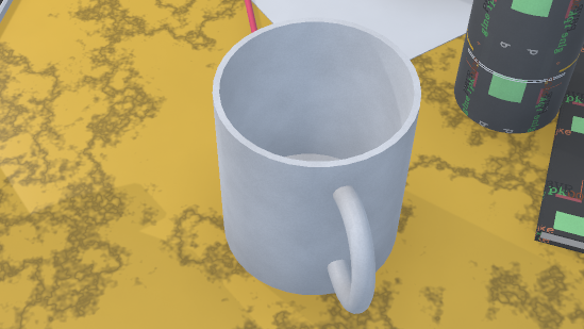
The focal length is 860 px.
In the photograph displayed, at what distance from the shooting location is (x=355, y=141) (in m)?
0.46

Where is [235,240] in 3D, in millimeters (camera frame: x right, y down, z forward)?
(-28, 38, 429)

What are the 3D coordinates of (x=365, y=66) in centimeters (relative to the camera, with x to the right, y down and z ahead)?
(3.5, -4.8, 42.0)

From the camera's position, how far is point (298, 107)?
453mm

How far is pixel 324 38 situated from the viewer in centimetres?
41.6

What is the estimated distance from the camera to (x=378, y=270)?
1.444 ft

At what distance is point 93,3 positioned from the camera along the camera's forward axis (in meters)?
0.57

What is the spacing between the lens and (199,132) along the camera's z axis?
0.50 meters

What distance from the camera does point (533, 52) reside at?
44.4cm

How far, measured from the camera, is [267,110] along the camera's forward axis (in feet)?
1.46

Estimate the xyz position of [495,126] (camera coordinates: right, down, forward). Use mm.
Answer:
(114, -22, 490)

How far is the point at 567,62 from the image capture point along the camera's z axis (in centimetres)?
45.7
